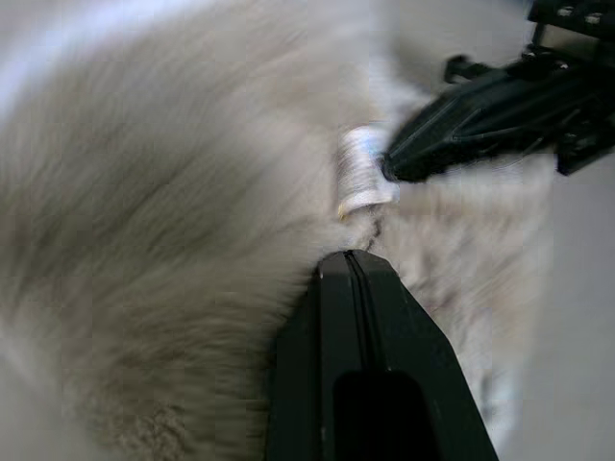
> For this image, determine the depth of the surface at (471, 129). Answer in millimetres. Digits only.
120
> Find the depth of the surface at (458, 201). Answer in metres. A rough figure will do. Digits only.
0.12
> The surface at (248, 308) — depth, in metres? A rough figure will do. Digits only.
0.08
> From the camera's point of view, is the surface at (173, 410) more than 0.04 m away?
Yes
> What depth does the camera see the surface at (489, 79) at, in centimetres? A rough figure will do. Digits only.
13
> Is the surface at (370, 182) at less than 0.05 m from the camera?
No
